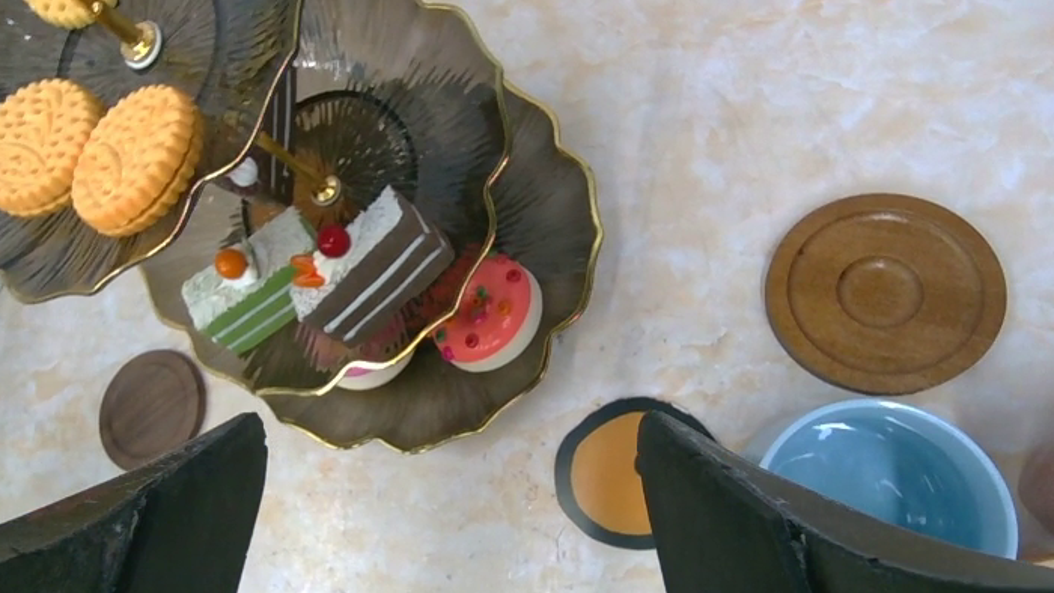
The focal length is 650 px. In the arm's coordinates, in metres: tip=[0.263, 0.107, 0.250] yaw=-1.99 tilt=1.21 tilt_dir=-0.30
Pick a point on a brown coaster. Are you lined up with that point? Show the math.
Brown coaster: at (887, 277)
Going straight down, the gripper lands at: (588, 502)
Error right in the image ~ 0.166 m
Error up in the image ~ 0.110 m
Image right, in the arm's axes = (cos(yaw), sin(yaw)) = (cos(-1.99), sin(-1.99)) = (-0.407, -0.913)
Image up, in the arm's axes = (-sin(yaw), cos(yaw)) = (0.913, -0.407)
Move = error right * image right + error up * image up = 0.166 * (-0.407, -0.913) + 0.110 * (0.913, -0.407) = (0.033, -0.196) m
Target = tip + move = (0.263, 0.107) + (0.033, -0.196) = (0.296, -0.089) m
Distance to move = sqrt(0.033**2 + (-0.196)**2) = 0.199 m
Lined up (within 0.02 m)? 0.199 >= 0.02, so no
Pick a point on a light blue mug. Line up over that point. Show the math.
Light blue mug: at (874, 452)
Going straight down, the gripper lands at: (588, 502)
Error right in the image ~ 0.142 m
Error up in the image ~ 0.020 m
Image right, in the arm's axes = (cos(yaw), sin(yaw)) = (cos(-1.99), sin(-1.99)) = (-0.407, -0.913)
Image up, in the arm's axes = (-sin(yaw), cos(yaw)) = (0.913, -0.407)
Move = error right * image right + error up * image up = 0.142 * (-0.407, -0.913) + 0.020 * (0.913, -0.407) = (-0.040, -0.138) m
Target = tip + move = (0.263, 0.107) + (-0.040, -0.138) = (0.223, -0.031) m
Distance to move = sqrt((-0.040)**2 + (-0.138)**2) = 0.144 m
Already lined up (within 0.02 m)? 0.144 >= 0.02, so no
